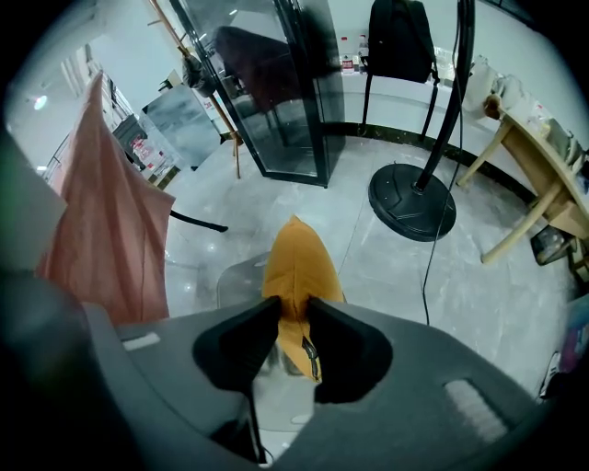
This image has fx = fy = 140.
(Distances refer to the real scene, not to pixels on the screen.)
**Question:** What is the distance between point column 358, row 127 and point column 283, row 133, measured point to point? Tell me briefly.
**Answer:** Straight line: 22.8 in.

**Question:** what is distance of point column 352, row 117 to the camera
Tell me briefly.
**Answer:** Roughly 26.5 in.

**Question:** Who's farther from the camera here, point column 392, row 262 or point column 254, row 251? Answer in a sentence.
**Answer:** Point column 254, row 251 sits farther back.

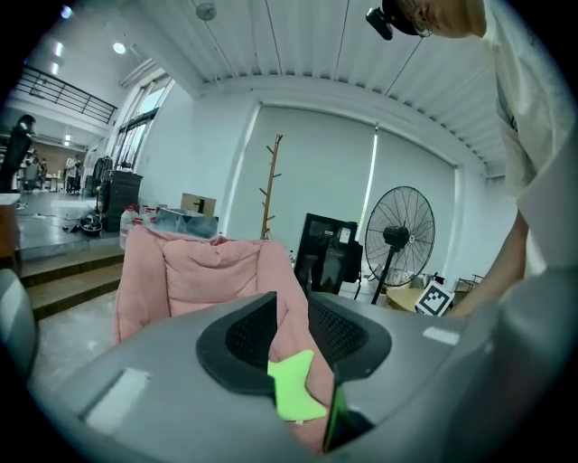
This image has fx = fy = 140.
**Question:** What is the distance between point column 342, row 266 and point column 372, row 201, measured point to point? Tell me briefly.
**Answer:** Straight line: 44.7 in.

**Question:** what is distance of point column 270, row 139 to the camera
Tell me briefly.
**Answer:** Roughly 64.2 in.

**Question:** Who's farther from the camera here, point column 342, row 266 or point column 372, row 201? Answer in a sentence.
**Answer:** Point column 372, row 201 sits farther back.

